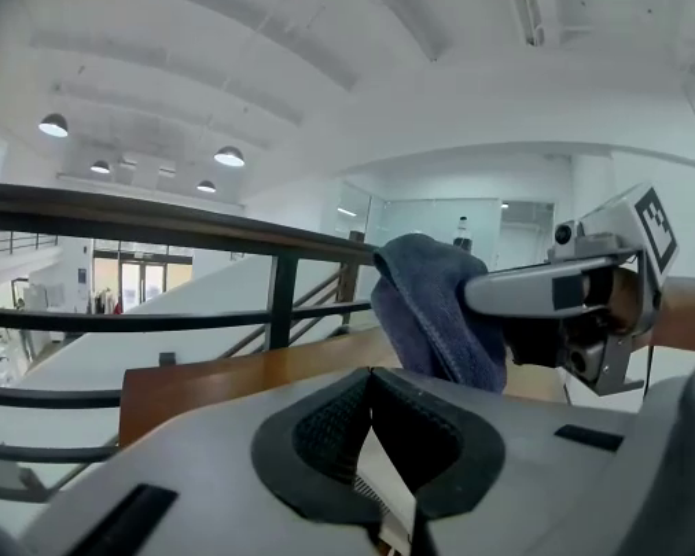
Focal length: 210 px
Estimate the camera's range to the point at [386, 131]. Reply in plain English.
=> About 9.1 ft.
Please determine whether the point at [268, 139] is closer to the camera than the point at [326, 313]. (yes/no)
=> no
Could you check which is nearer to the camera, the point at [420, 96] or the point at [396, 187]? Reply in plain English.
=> The point at [420, 96] is nearer.
